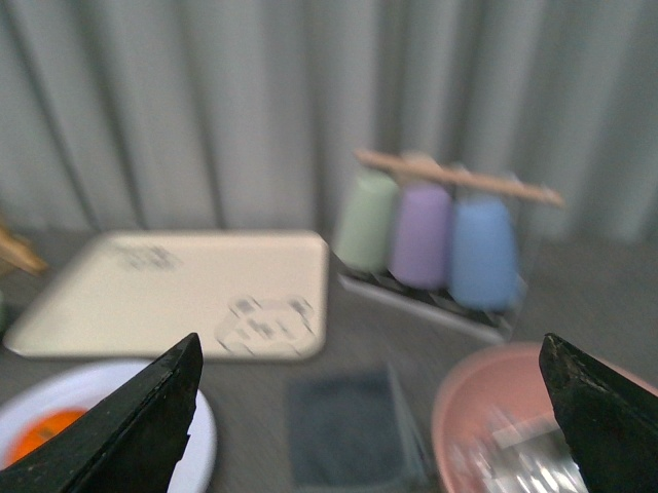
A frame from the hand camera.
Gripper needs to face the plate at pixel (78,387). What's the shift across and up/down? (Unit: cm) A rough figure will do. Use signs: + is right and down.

(-27, 27)

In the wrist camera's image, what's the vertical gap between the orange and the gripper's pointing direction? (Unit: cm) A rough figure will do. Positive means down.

26

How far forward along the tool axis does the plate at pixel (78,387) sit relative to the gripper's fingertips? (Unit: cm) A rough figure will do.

22

